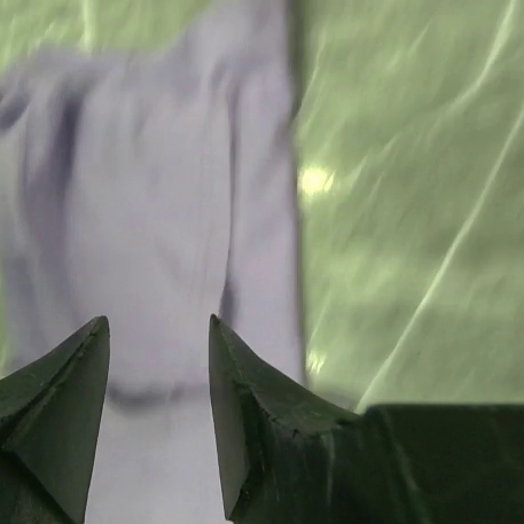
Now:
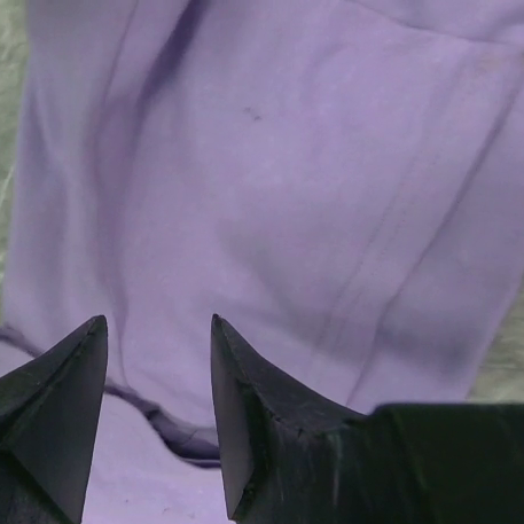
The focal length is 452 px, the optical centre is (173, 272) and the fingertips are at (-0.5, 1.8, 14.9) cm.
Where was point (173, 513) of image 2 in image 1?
[152, 485]
